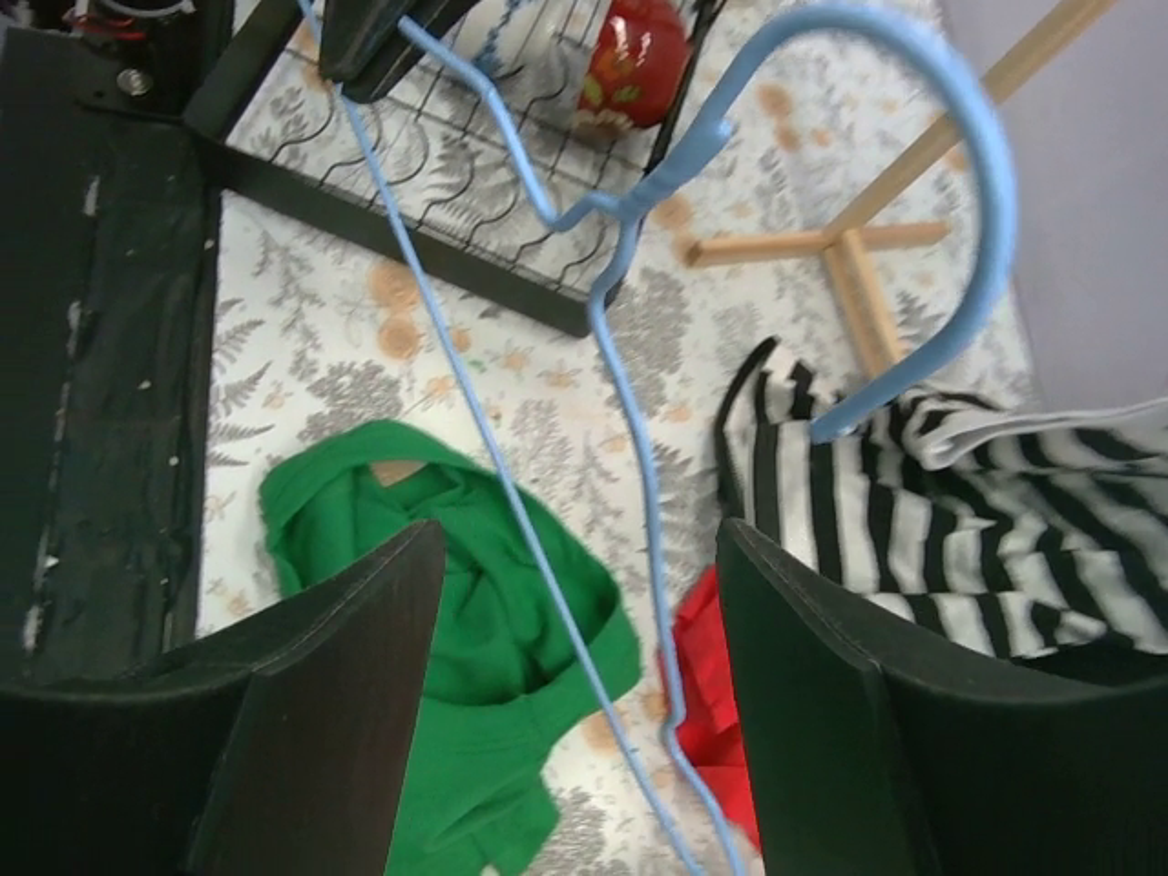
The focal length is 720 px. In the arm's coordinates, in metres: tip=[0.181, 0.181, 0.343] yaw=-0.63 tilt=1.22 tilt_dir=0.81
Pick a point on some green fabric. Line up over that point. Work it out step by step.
Green fabric: pixel (504, 692)
Going straight down, the gripper lands at: (408, 637)
Error right in the image ≈ 0.049 m
Error up in the image ≈ -0.031 m
Image right, in the arm's axes = (cos(yaw), sin(yaw)) = (cos(-0.63), sin(-0.63)) = (0.808, -0.589)
Image up, in the arm's axes = (-sin(yaw), cos(yaw)) = (0.589, 0.808)
Move = error right × image right + error up × image up = 0.049 × (0.808, -0.589) + (-0.031) × (0.589, 0.808) = (0.021, -0.054) m
Target = tip + move = (0.181, 0.181) + (0.021, -0.054) = (0.202, 0.127) m
Length of the move = √(0.021² + (-0.054)²) = 0.058 m
Lined up already (within 0.02 m)? 0.058 ≥ 0.02, so no
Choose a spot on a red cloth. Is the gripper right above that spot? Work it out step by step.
Red cloth: pixel (712, 730)
Going straight down, the gripper lands at: (408, 637)
Error right in the image ≈ 0.187 m
Error up in the image ≈ -0.054 m
Image right, in the arm's axes = (cos(yaw), sin(yaw)) = (cos(-0.63), sin(-0.63)) = (0.808, -0.589)
Image up, in the arm's axes = (-sin(yaw), cos(yaw)) = (0.589, 0.808)
Move = error right × image right + error up × image up = 0.187 × (0.808, -0.589) + (-0.054) × (0.589, 0.808) = (0.119, -0.154) m
Target = tip + move = (0.181, 0.181) + (0.119, -0.154) = (0.300, 0.027) m
Length of the move = √(0.119² + (-0.154)²) = 0.195 m
Lined up (within 0.02 m)? 0.195 ≥ 0.02, so no
